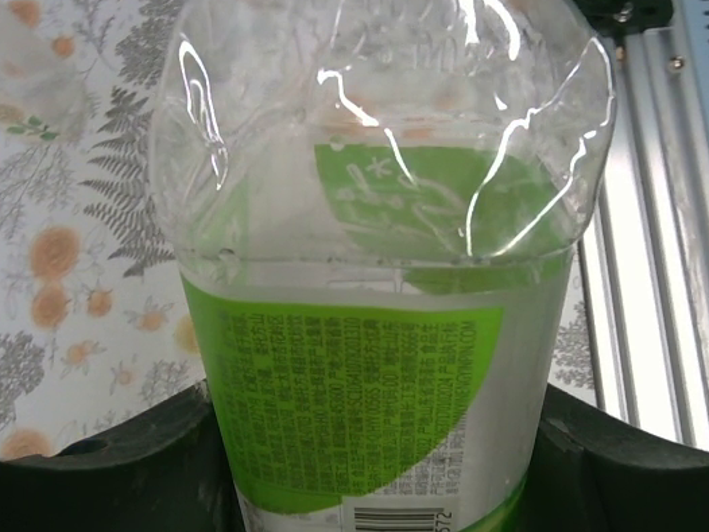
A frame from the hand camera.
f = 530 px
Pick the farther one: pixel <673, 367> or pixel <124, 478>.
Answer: pixel <673, 367>
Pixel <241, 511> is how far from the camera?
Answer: 92 mm
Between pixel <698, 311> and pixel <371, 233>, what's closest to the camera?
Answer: pixel <371, 233>
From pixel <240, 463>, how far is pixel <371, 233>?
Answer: 44 mm
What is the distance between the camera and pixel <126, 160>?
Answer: 406 mm
